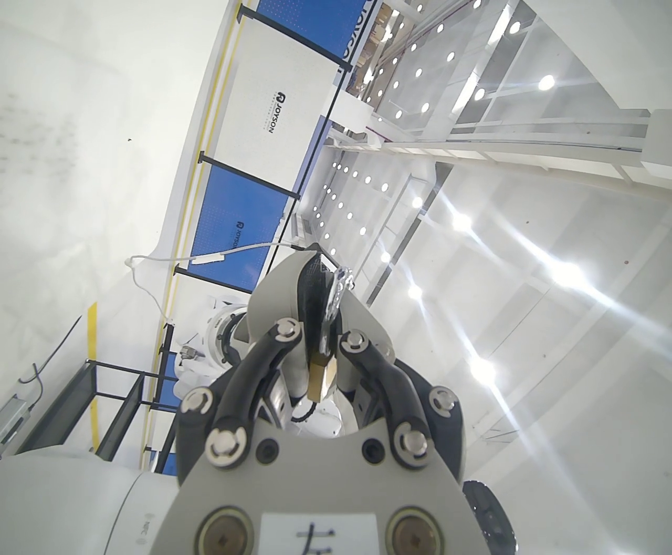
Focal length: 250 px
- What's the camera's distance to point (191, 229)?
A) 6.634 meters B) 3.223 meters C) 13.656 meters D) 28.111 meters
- B
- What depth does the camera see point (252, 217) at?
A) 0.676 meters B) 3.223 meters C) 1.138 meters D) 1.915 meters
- B
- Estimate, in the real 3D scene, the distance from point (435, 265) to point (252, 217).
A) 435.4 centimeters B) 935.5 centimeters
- A
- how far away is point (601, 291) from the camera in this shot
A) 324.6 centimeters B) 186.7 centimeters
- A
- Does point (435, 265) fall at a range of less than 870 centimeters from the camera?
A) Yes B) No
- A
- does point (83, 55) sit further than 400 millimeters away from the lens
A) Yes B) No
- B
